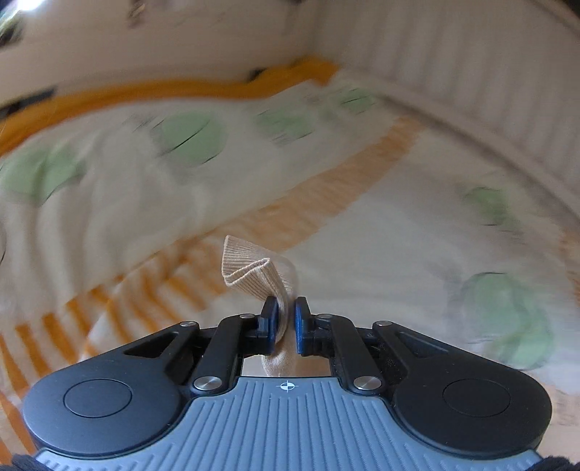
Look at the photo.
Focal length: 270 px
> does the spot at (400, 243) sit further than 280 millimetres away from the lens
Yes or no?
yes
> How far apart, point to point, are the spot at (487, 338) and the spot at (400, 243)? Measure in mm.
about 215 millimetres
> Which is farther away in this picture, the spot at (396, 432) or the spot at (268, 23)?
the spot at (268, 23)
> Say the depth of the spot at (203, 67). Measure in mm.
about 610 millimetres
> I need to know if the spot at (487, 338) is closer than 120 millimetres to the camera. Yes or no?
no
